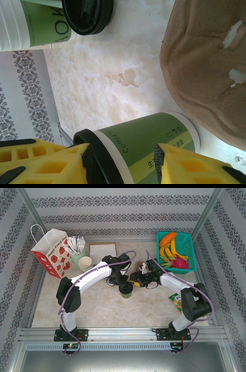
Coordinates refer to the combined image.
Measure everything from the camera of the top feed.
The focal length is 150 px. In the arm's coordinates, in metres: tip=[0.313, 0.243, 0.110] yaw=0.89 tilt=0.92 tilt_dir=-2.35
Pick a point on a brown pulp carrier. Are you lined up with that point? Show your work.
Brown pulp carrier: pixel (207, 65)
Where the gripper would land if it went straight down: (202, 106)
Offset right in the picture ≈ 0.001 m
Offset up in the picture ≈ 0.042 m
Picture right, in the arm's axes = (cos(yaw), sin(yaw)) = (cos(0.89), sin(0.89)) = (0.629, 0.777)
Picture up, in the arm's axes = (-sin(yaw), cos(yaw)) = (-0.777, 0.629)
Move = offset right · picture right + offset up · picture up = 0.001 · (0.629, 0.777) + 0.042 · (-0.777, 0.629) = (-0.032, 0.027) m
New position = tip + move = (0.313, 0.243) + (-0.032, 0.027) = (0.281, 0.270) m
Distance to move = √((-0.032)² + 0.027²) = 0.042 m
Lined up (within 0.02 m)? 0.042 ≥ 0.02, so no
